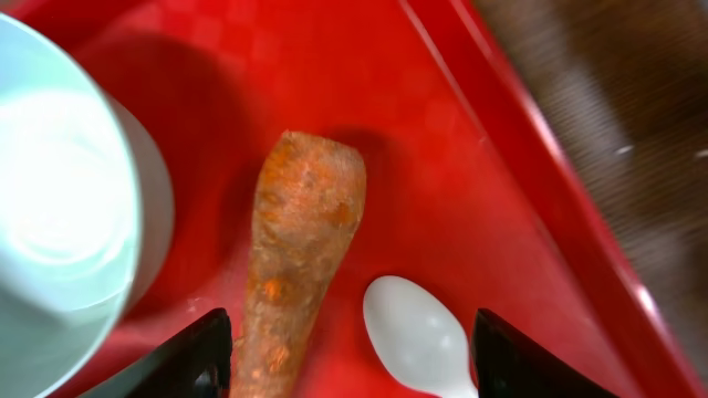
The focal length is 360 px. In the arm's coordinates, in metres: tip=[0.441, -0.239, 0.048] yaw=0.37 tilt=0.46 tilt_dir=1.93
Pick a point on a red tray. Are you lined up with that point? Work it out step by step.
Red tray: pixel (229, 71)
Going straight down, the gripper lands at: (352, 283)
Gap right in the picture ≈ -0.048 m
Gap up in the picture ≈ 0.085 m
Picture right, in the arm's axes = (cos(yaw), sin(yaw)) = (cos(0.37), sin(0.37)) = (0.932, 0.362)
Picture up, in the arm's axes = (-sin(yaw), cos(yaw)) = (-0.362, 0.932)
Move = gap right · picture right + gap up · picture up = -0.048 · (0.932, 0.362) + 0.085 · (-0.362, 0.932) = (-0.076, 0.062) m
New position = tip + move = (0.441, -0.239) + (-0.076, 0.062) = (0.365, -0.177) m
Length of the move = √((-0.076)² + 0.062²) = 0.098 m
Lined up (within 0.02 m)? 0.098 ≥ 0.02, so no
